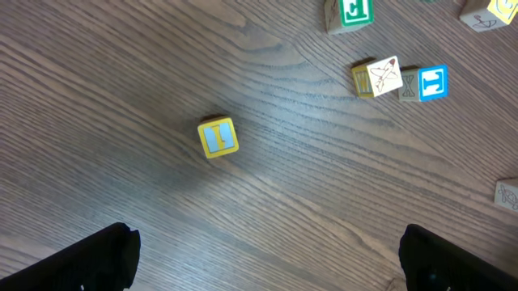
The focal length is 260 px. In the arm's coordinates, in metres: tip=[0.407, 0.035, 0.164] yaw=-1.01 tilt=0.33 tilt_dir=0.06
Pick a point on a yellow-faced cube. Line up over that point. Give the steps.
Yellow-faced cube: at (216, 132)
Spot straight below the gripper: (231, 152)
Error right in the picture ≈ -0.014 m
Error up in the picture ≈ 0.023 m
Picture right, in the arm's axes = (cos(yaw), sin(yaw)) = (cos(-1.01), sin(-1.01)) = (0.532, -0.847)
Picture up, in the arm's axes = (-sin(yaw), cos(yaw)) = (0.847, 0.532)
Move = error right × picture right + error up × picture up = -0.014 × (0.532, -0.847) + 0.023 × (0.847, 0.532) = (0.012, 0.024) m
New position = tip + move = (0.407, 0.035) + (0.012, 0.024) = (0.419, 0.059) m
Length of the move = √(0.012² + 0.024²) = 0.027 m
Lined up before moving (within 0.02 m)? 0.027 ≥ 0.02, so no
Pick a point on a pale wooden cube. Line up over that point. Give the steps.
Pale wooden cube: at (506, 191)
Spot straight below the gripper: (231, 152)
Error right in the picture ≈ 0.317 m
Error up in the picture ≈ -0.050 m
Picture right, in the arm's axes = (cos(yaw), sin(yaw)) = (cos(-1.01), sin(-1.01)) = (0.532, -0.847)
Picture up, in the arm's axes = (-sin(yaw), cos(yaw)) = (0.847, 0.532)
Move = error right × picture right + error up × picture up = 0.317 × (0.532, -0.847) + (-0.050) × (0.847, 0.532) = (0.126, -0.295) m
New position = tip + move = (0.407, 0.035) + (0.126, -0.295) = (0.533, -0.260) m
Length of the move = √(0.126² + (-0.295)²) = 0.321 m
Lined up before moving (within 0.02 m)? 0.321 ≥ 0.02, so no
